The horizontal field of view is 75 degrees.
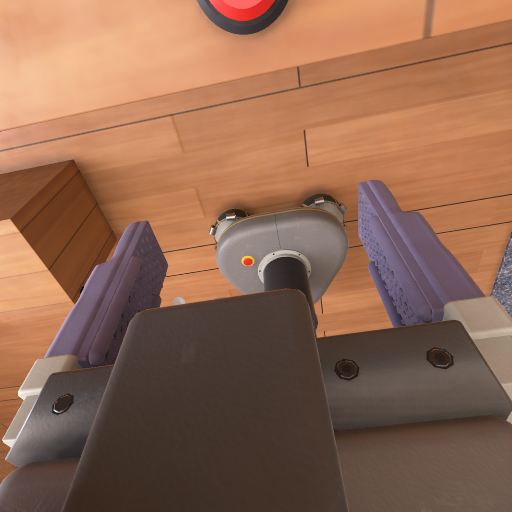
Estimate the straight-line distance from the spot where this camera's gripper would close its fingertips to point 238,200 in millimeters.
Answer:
1219

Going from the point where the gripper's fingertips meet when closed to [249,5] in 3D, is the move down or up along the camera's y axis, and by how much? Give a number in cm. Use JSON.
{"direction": "up", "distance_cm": 13.3}

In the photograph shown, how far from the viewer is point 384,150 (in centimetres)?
123.9

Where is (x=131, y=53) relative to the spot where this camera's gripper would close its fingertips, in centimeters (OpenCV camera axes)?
(-8.8, -13.1, 8.1)

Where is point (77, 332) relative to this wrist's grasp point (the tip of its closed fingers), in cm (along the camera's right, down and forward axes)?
(-5.5, 3.7, -5.5)

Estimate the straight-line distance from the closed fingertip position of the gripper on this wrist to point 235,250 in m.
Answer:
1.032

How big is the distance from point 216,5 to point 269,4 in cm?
3.2

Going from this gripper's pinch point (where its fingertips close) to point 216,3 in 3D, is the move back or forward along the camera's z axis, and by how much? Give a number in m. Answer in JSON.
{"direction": "forward", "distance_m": 0.040}

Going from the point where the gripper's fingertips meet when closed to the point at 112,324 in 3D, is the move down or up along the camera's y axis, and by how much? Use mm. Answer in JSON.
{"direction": "down", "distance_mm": 36}

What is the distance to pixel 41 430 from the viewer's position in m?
0.069

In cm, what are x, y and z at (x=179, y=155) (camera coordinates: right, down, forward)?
(-28.3, -37.2, 123.7)

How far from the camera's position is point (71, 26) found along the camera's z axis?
22.8 centimetres

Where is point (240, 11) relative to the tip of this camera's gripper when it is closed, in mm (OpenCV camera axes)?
(-9, -131, 41)

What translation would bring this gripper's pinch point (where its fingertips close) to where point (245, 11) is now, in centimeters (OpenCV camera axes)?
(-0.6, -13.1, 4.1)

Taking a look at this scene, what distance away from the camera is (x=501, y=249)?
1535mm

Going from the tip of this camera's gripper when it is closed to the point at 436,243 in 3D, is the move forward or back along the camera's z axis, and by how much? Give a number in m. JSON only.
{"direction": "back", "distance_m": 0.053}

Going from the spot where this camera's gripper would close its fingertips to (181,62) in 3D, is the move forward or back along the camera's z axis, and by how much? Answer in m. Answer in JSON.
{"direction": "forward", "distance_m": 0.085}

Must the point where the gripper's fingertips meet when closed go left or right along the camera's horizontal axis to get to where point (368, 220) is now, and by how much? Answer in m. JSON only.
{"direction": "right", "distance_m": 0.046}
